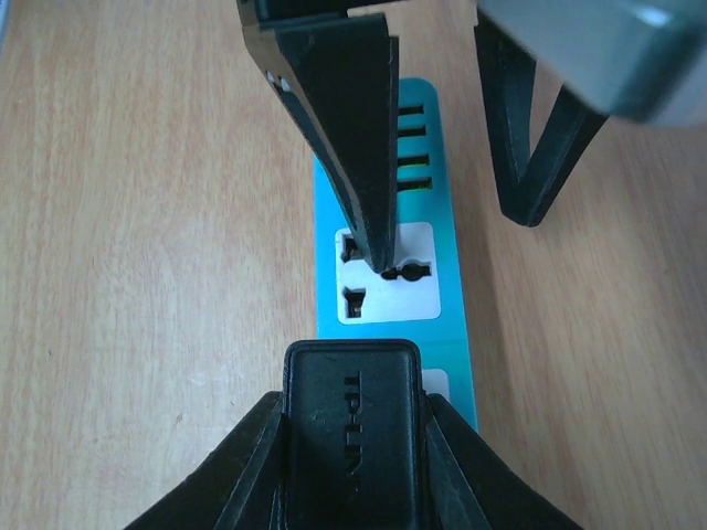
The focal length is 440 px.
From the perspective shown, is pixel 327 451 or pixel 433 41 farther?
pixel 433 41

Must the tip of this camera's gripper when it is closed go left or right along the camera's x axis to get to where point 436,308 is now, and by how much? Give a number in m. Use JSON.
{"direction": "right", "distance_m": 0.027}

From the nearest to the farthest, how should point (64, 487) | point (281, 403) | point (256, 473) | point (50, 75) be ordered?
point (256, 473)
point (281, 403)
point (64, 487)
point (50, 75)

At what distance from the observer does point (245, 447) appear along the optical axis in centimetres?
6.7

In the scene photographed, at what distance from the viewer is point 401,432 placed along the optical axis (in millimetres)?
81

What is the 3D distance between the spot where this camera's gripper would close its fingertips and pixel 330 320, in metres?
0.05

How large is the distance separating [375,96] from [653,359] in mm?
142

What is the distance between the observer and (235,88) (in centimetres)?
21.5

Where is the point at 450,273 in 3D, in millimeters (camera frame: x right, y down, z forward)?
(33, 4, 143)

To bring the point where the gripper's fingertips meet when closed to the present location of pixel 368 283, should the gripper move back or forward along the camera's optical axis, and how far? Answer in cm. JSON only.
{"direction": "forward", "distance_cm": 5.0}

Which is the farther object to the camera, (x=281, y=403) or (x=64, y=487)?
(x=64, y=487)

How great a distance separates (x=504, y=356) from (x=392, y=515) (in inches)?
3.93

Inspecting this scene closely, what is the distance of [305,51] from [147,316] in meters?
0.15

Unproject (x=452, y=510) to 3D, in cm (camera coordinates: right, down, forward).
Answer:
(1.5, 3.8, 6.5)

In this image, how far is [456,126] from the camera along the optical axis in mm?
193

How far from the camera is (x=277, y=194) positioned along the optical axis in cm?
19.5

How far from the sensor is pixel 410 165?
6.22 inches

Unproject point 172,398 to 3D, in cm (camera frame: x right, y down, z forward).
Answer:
(-7.1, 5.5, 17.4)

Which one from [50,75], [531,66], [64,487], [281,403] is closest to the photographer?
[281,403]

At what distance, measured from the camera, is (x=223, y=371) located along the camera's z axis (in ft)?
0.57

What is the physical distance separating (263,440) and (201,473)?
0.01 m

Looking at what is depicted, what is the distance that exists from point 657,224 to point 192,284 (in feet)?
0.63

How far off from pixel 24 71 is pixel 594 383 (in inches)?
12.51

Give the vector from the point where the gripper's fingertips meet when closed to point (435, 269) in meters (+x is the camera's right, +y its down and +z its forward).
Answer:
(0.028, -0.031, 0.049)

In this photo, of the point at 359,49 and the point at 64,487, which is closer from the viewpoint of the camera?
the point at 359,49

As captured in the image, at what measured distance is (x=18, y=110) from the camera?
23.0cm

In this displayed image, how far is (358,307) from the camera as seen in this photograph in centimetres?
14.5
